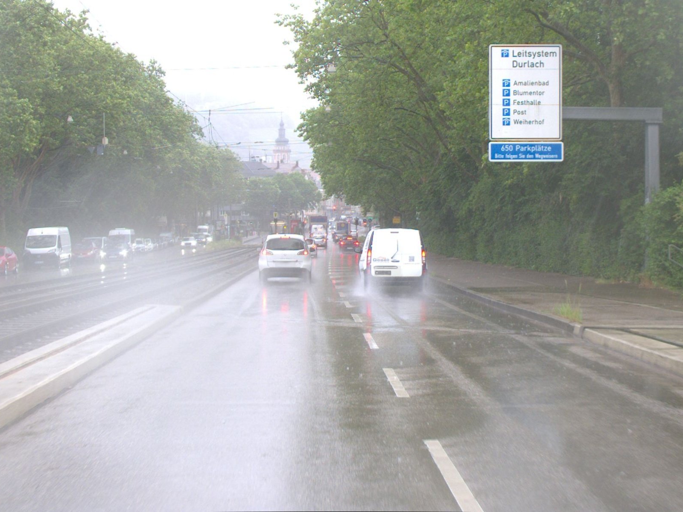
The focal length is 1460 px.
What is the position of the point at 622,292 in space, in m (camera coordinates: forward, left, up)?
(38.23, -7.33, -0.96)

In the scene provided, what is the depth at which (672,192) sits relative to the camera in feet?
121

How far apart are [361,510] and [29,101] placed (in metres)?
65.9

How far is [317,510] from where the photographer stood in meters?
8.10

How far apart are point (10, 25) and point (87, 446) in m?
62.7

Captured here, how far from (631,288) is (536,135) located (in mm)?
4674

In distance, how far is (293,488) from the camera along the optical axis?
8714 millimetres

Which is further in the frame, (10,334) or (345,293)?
(345,293)

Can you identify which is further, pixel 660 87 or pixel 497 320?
pixel 660 87

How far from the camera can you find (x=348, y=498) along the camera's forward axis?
27.9ft

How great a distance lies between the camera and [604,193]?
135 feet

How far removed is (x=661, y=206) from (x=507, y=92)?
4.99m

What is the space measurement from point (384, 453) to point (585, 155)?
31.9 metres

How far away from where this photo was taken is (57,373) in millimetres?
14205

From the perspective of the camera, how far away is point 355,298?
38.9m

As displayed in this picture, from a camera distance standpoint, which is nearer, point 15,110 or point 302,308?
point 302,308

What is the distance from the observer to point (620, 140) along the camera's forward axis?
41.8 m

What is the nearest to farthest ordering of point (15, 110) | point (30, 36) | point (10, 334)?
point (10, 334) → point (15, 110) → point (30, 36)

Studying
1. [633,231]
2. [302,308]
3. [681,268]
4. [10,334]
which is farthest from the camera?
[302,308]

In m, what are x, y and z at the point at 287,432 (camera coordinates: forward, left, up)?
(11.42, 0.42, -1.37)

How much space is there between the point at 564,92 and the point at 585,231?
8592 millimetres

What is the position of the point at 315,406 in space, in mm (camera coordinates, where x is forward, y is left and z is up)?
(12968, 230, -1325)

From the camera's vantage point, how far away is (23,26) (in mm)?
70877
